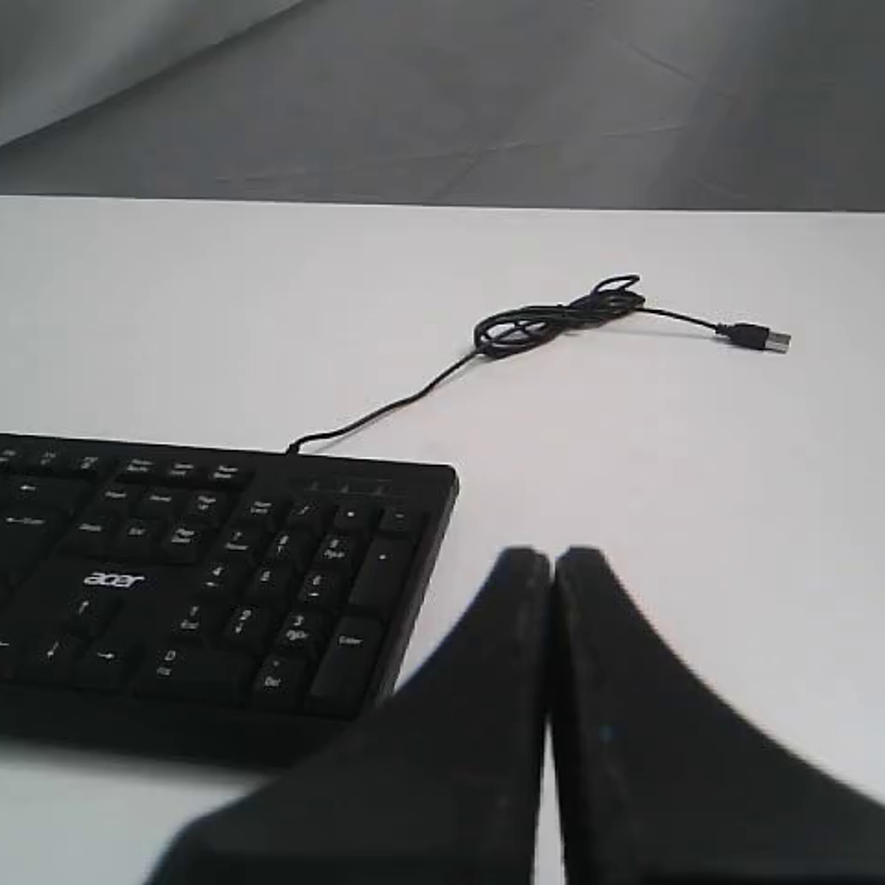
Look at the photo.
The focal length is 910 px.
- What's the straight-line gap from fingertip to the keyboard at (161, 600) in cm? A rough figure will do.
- Around 26 centimeters
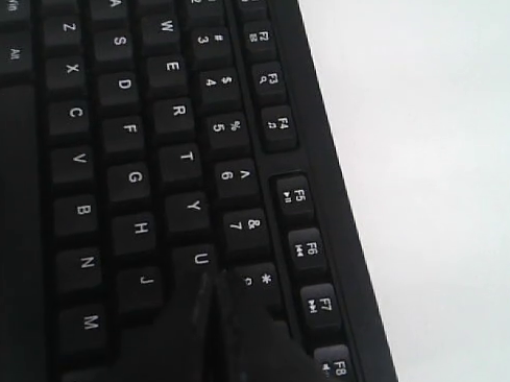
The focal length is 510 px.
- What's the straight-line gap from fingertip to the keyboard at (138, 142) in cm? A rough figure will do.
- Around 9 centimeters
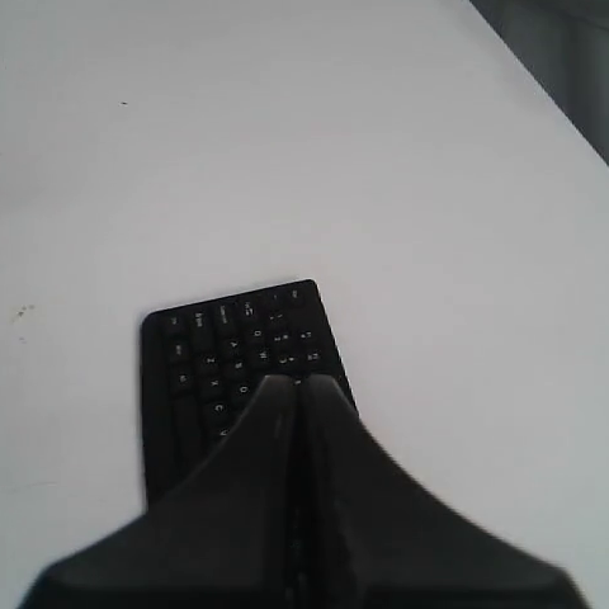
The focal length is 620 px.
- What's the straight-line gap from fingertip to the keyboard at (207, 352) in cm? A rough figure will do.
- Around 35 centimeters
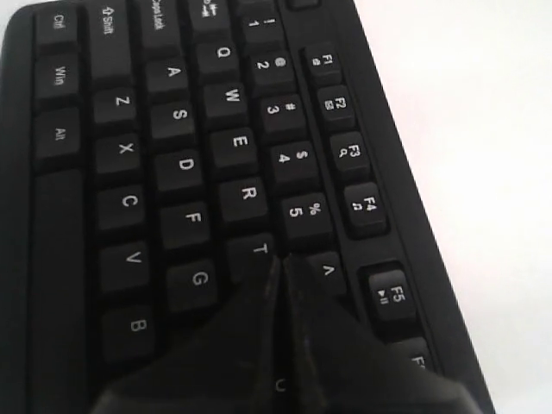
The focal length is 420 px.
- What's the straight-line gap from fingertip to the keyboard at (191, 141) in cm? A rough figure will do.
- Around 6 centimeters
